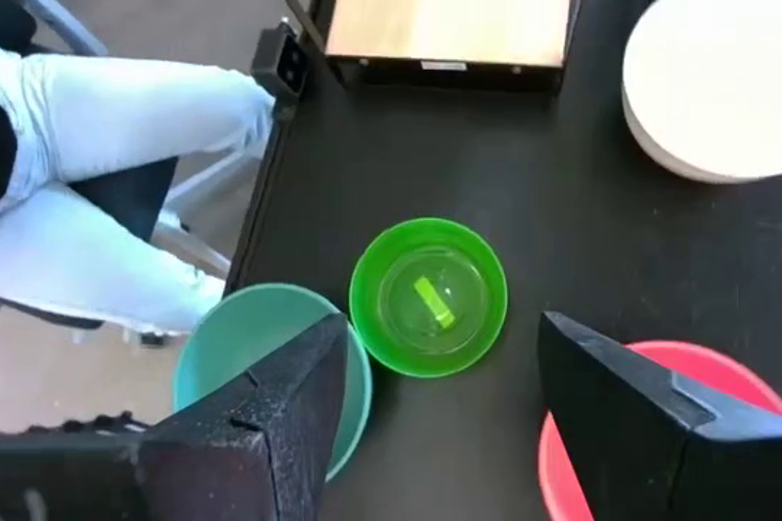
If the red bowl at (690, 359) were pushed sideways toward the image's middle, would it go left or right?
left
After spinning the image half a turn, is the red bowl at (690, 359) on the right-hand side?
no
